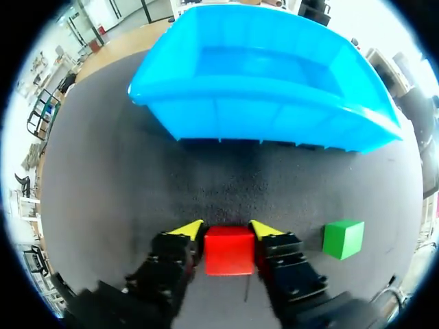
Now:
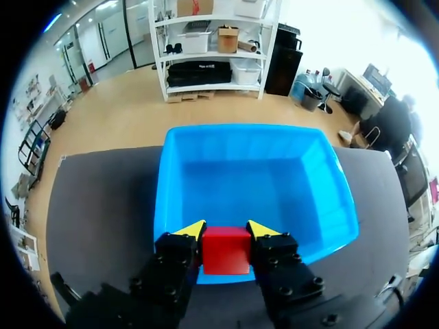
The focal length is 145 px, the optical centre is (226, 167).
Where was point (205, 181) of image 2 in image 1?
[224, 60]
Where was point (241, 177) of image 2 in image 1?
[264, 62]
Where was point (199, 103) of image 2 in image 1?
hidden
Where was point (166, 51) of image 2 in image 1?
[184, 2]
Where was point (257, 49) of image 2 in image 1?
[282, 5]
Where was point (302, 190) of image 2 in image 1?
[333, 94]
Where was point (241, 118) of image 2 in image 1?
hidden
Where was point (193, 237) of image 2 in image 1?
on the gripper
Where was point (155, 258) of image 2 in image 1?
on the gripper
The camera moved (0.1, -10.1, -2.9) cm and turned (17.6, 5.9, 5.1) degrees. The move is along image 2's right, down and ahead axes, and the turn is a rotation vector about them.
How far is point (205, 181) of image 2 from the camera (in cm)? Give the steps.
Match in image 1: (224, 60)
Lens distortion: too large to triangulate
Estimated depth ~ 20.4 cm
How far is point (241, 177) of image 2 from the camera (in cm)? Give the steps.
Match in image 1: (264, 62)
Lens distortion: too large to triangulate
Estimated depth ~ 21.2 cm
